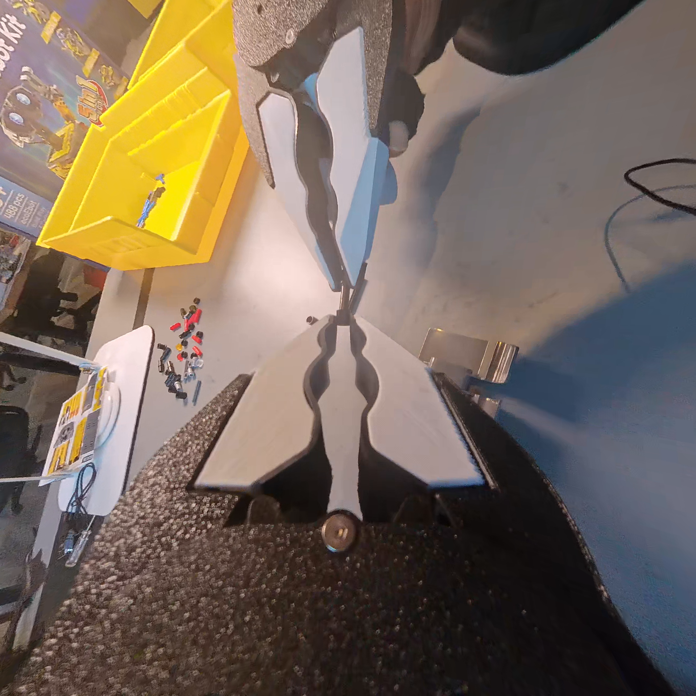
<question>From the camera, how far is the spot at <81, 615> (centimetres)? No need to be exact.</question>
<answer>About 5 centimetres</answer>
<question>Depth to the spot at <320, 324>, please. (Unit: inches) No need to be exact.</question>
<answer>About 5 inches</answer>
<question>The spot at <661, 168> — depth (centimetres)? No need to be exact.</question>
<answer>About 15 centimetres</answer>
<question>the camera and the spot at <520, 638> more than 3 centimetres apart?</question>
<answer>Yep</answer>
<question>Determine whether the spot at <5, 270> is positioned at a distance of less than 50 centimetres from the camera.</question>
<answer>Nope</answer>
